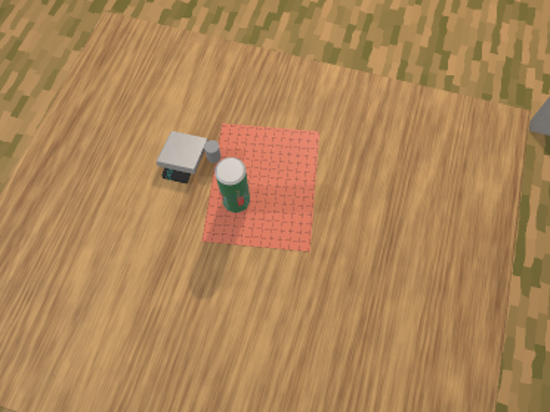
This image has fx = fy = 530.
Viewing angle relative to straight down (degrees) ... 22
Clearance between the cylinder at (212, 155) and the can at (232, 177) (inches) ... 3
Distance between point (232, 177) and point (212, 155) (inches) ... 6
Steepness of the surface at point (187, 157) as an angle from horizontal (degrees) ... 13
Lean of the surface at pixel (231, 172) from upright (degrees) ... 89
